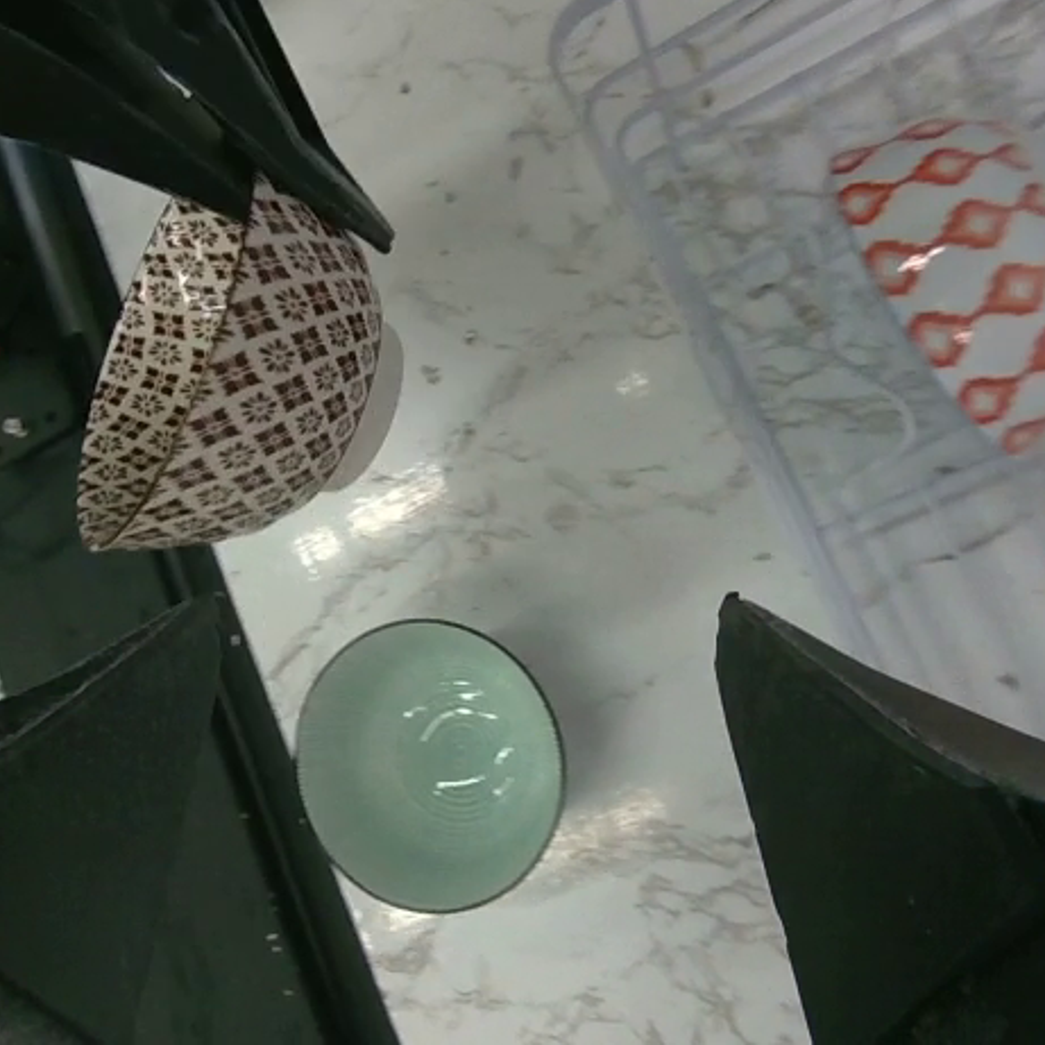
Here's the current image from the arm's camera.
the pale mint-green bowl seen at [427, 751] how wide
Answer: Approximately 10.9 centimeters.
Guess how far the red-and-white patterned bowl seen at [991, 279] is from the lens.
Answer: 23.4 centimeters, roughly.
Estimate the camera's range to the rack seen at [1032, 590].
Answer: Approximately 33.7 centimeters.
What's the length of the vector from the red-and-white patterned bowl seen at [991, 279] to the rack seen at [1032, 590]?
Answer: Around 15.8 centimeters.
